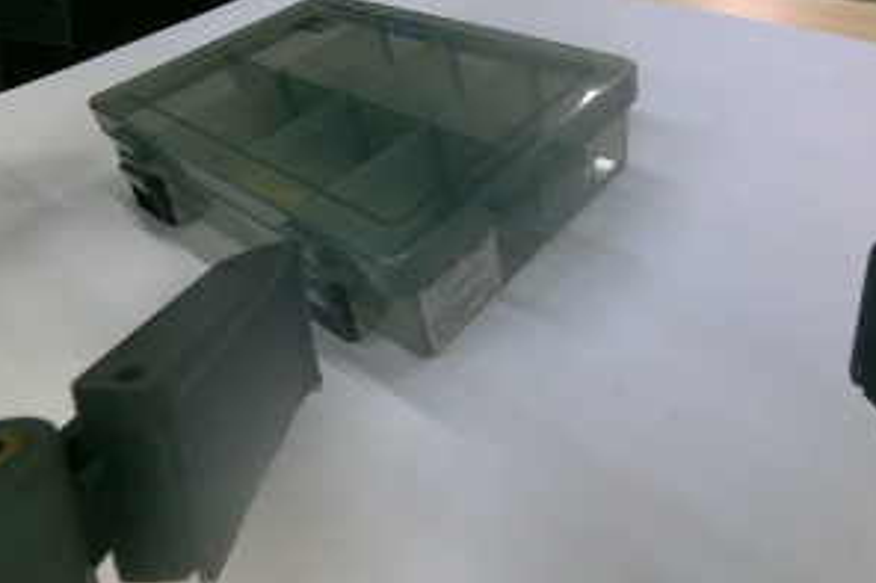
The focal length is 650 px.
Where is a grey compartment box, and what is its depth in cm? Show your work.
Pixel: (356, 90)
Edges: (96, 114), (571, 216)
Span in pixels = √((571 - 96)² + (216 - 114)²) = 486 px
Real span ≈ 20.3 cm
Depth = focal length · real span / span in pixels = 650 · 20.3 / 486 = 27.2 cm
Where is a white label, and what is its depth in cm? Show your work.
Pixel: (466, 288)
Edges: (426, 325), (495, 256)
Span in pixels = √((495 - 426)² + (325 - 256)²) = 98 px
Real span ≈ 3.4 cm
Depth = focal length · real span / span in pixels = 650 · 3.4 / 98 = 22.6 cm
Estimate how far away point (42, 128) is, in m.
0.370
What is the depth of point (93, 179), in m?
0.319
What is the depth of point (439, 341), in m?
0.206
